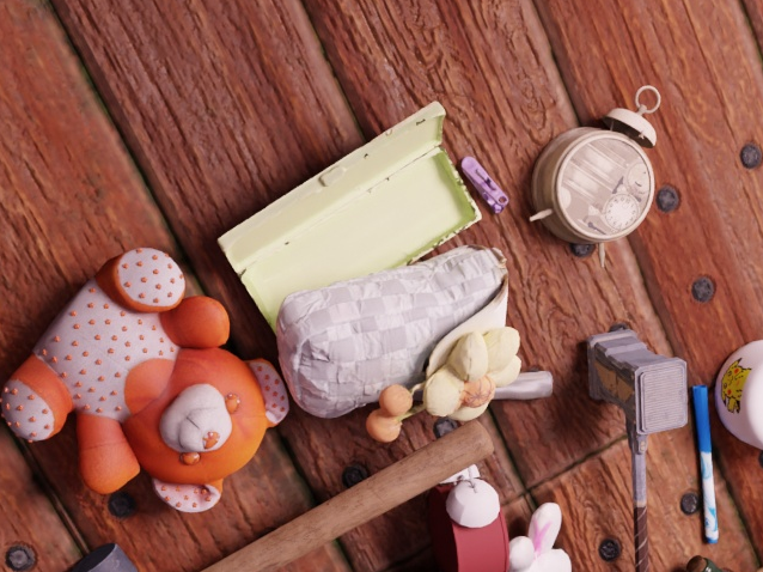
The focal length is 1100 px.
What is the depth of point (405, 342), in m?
0.74
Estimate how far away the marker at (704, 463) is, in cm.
95.0
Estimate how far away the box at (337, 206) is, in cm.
81.5
